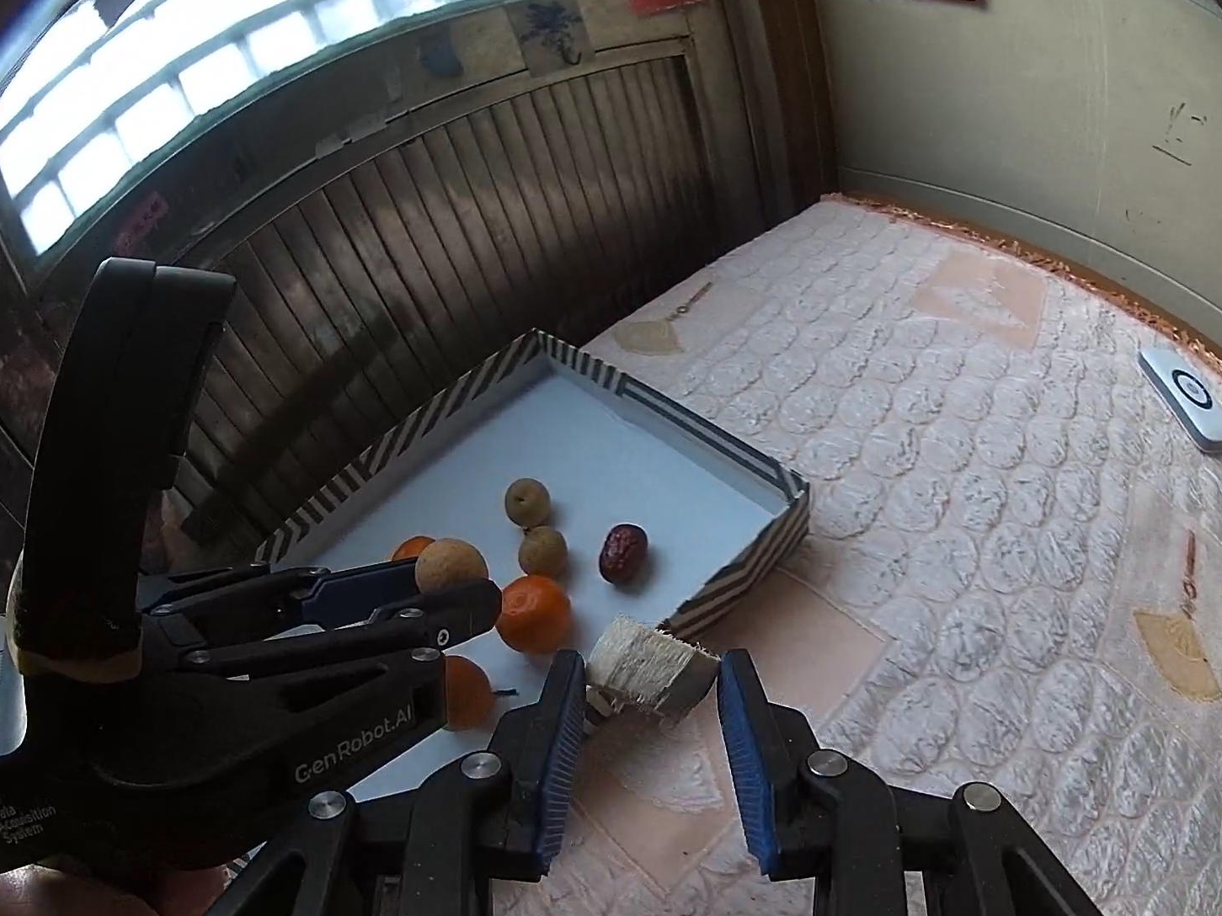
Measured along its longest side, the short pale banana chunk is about 1.1 inches.
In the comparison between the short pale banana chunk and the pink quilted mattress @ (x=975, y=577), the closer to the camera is the short pale banana chunk.
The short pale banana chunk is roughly 0.7 inches across.
